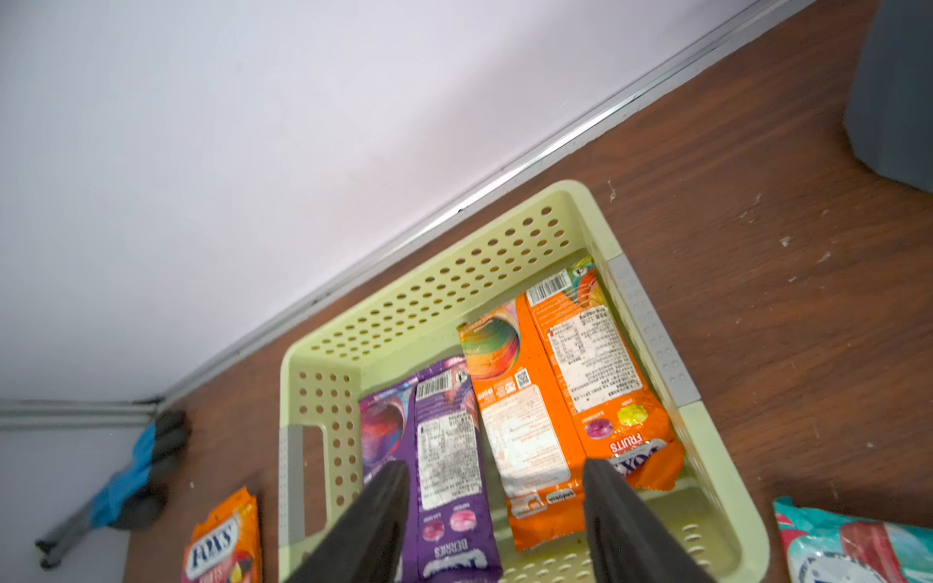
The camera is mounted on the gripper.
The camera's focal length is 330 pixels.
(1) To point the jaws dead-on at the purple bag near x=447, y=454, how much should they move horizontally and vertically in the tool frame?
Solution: left 1 in, down 5 in
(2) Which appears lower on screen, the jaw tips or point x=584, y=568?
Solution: point x=584, y=568
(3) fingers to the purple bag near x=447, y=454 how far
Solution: approximately 7 in
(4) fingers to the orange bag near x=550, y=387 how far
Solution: approximately 6 in
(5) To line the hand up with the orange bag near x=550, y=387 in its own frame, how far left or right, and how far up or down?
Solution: right 2 in, down 3 in
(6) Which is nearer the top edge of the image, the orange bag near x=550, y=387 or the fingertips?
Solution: the orange bag near x=550, y=387
